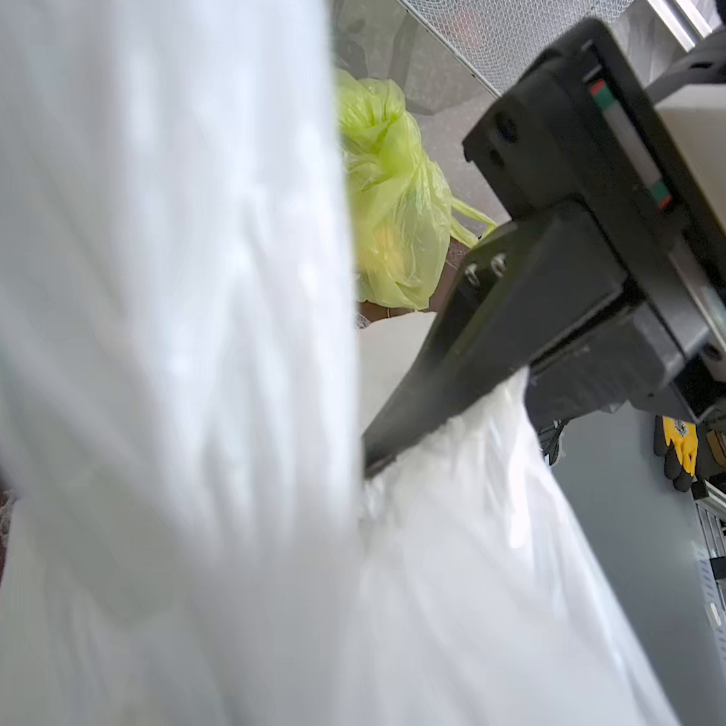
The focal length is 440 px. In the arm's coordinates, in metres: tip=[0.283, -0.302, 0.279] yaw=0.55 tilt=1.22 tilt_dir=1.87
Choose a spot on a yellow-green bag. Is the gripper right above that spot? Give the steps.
Yellow-green bag: at (403, 204)
Going straight down, the gripper lands at: (168, 662)
Gap right in the image ≈ 0.078 m
Gap up in the image ≈ 0.341 m
Image right, in the arm's axes = (cos(yaw), sin(yaw)) = (cos(0.55), sin(0.55)) = (0.853, 0.523)
Image up, in the arm's axes = (-sin(yaw), cos(yaw)) = (-0.523, 0.853)
Move = gap right × image right + gap up × image up = 0.078 × (0.853, 0.523) + 0.341 × (-0.523, 0.853) = (-0.112, 0.332) m
New position = tip + move = (0.283, -0.302) + (-0.112, 0.332) = (0.171, 0.030) m
Length of the move = √((-0.112)² + 0.332²) = 0.350 m
Lined up (within 0.02 m)? 0.350 ≥ 0.02, so no
